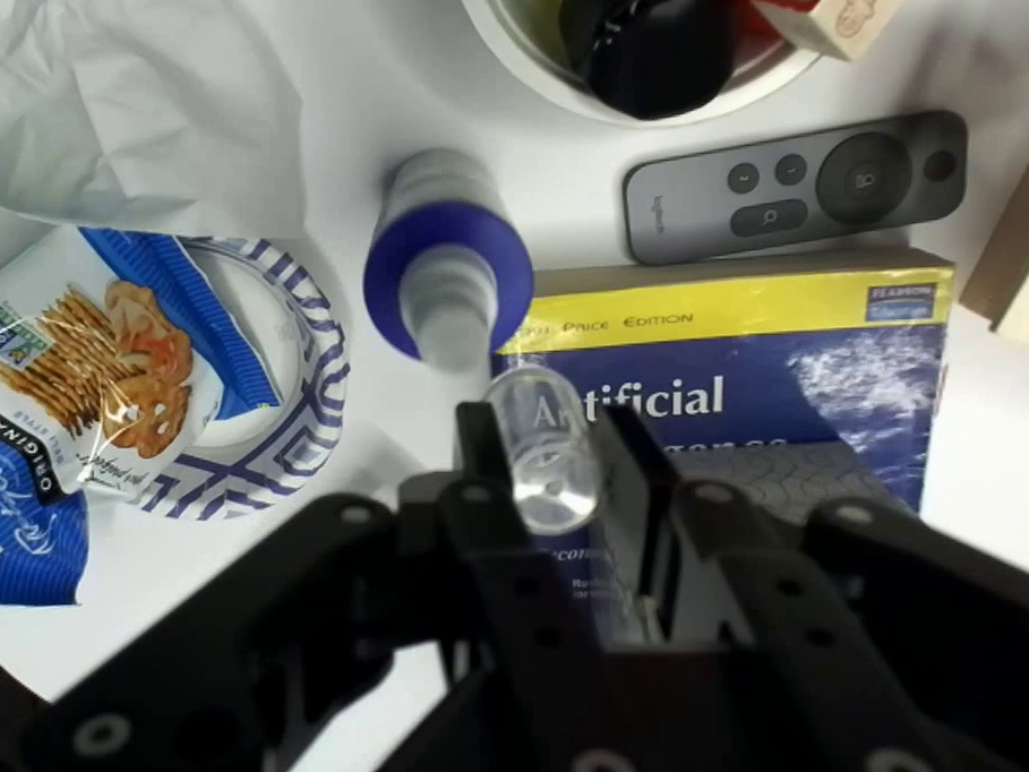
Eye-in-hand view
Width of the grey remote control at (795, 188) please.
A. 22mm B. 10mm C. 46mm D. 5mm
C
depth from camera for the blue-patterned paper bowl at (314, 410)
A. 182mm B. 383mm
B
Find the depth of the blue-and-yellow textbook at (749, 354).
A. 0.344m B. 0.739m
A
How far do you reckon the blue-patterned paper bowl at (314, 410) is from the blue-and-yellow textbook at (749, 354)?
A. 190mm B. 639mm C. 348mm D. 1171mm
A
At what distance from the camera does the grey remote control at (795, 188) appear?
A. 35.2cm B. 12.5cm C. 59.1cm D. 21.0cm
A
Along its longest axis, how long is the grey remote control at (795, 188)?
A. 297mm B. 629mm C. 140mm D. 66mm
C
